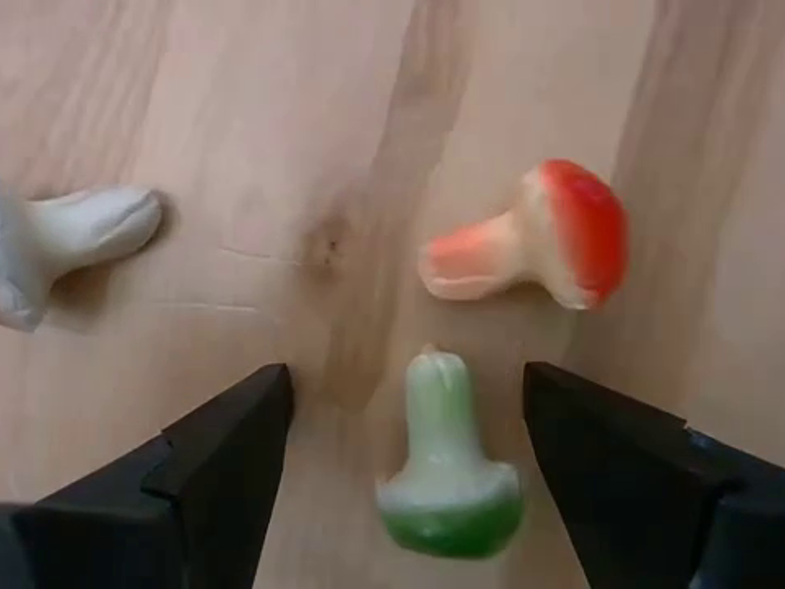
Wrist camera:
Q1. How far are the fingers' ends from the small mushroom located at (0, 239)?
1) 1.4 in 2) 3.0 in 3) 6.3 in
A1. 2) 3.0 in

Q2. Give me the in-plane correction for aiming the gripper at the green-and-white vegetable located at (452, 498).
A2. 0.3 in right and 0.2 in down.

